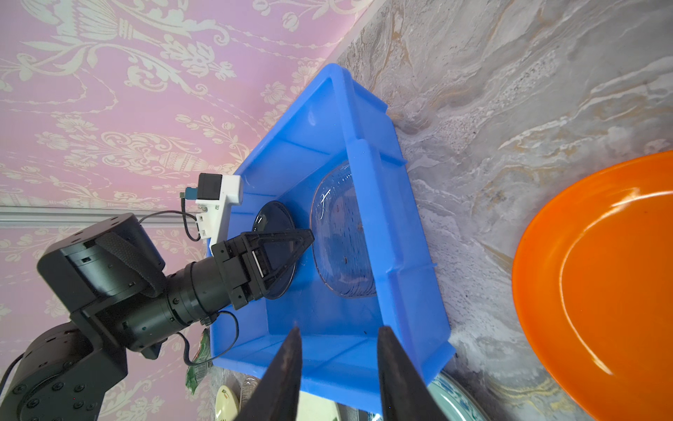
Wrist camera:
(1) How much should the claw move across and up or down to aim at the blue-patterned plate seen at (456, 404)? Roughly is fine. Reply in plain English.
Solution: Move 103 millimetres to the right and 145 millimetres down.
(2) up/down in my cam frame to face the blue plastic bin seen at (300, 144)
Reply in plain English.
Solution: Needs to go up.
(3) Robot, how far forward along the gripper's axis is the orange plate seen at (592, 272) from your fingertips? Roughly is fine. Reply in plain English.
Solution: Estimated 53 millimetres.
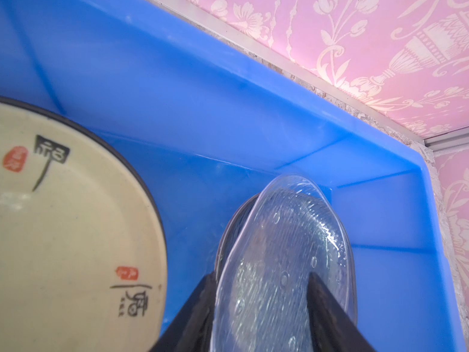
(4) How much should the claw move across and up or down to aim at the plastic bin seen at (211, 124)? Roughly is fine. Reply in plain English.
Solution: Move 28 millimetres to the left and 56 millimetres up.
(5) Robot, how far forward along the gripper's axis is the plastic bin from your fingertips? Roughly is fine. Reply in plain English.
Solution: Estimated 55 millimetres.
